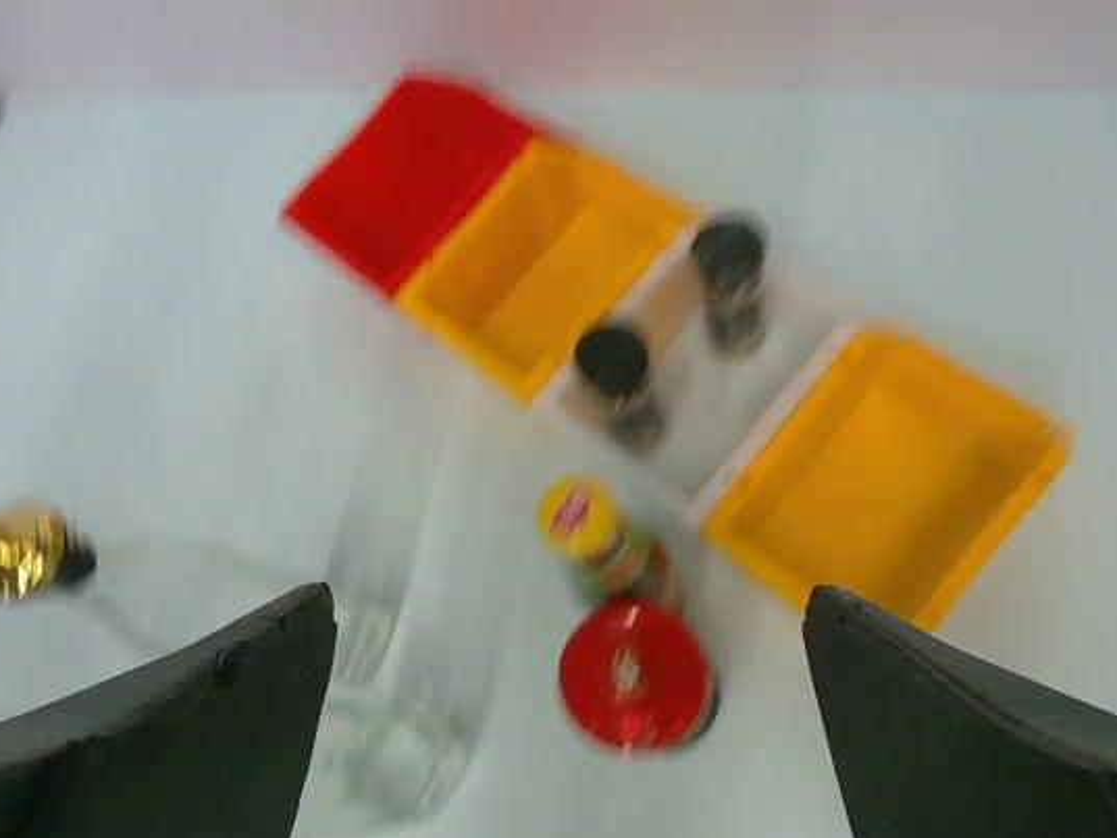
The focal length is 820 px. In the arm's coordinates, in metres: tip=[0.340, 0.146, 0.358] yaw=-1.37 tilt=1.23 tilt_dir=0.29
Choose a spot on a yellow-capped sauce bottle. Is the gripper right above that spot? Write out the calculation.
Yellow-capped sauce bottle: pixel (614, 556)
Going straight down, the gripper lands at: (688, 702)
Gap right in the image: about -0.026 m
Gap up in the image: about 0.058 m
Image right, in the arm's axes = (cos(yaw), sin(yaw)) = (cos(-1.37), sin(-1.37)) = (0.199, -0.980)
Image up, in the arm's axes = (-sin(yaw), cos(yaw)) = (0.980, 0.199)
Move = gap right * image right + gap up * image up = -0.026 * (0.199, -0.980) + 0.058 * (0.980, 0.199) = (0.052, 0.037) m
Goal = tip + move = (0.340, 0.146) + (0.052, 0.037) = (0.392, 0.183) m
Distance to move = sqrt(0.052^2 + 0.037^2) = 0.064 m
Lined up (within 0.02 m)? 0.064 >= 0.02, so no
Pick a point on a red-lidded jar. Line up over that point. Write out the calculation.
Red-lidded jar: pixel (637, 674)
Going straight down, the gripper lands at: (688, 702)
Gap right in the image: about -0.021 m
Gap up in the image: about 0.012 m
Image right, in the arm's axes = (cos(yaw), sin(yaw)) = (cos(-1.37), sin(-1.37)) = (0.199, -0.980)
Image up, in the arm's axes = (-sin(yaw), cos(yaw)) = (0.980, 0.199)
Move = gap right * image right + gap up * image up = -0.021 * (0.199, -0.980) + 0.012 * (0.980, 0.199) = (0.008, 0.023) m
Goal = tip + move = (0.340, 0.146) + (0.008, 0.023) = (0.348, 0.169) m
Distance to move = sqrt(0.008^2 + 0.023^2) = 0.024 m
Already lined up (within 0.02 m)? 0.024 >= 0.02, so no
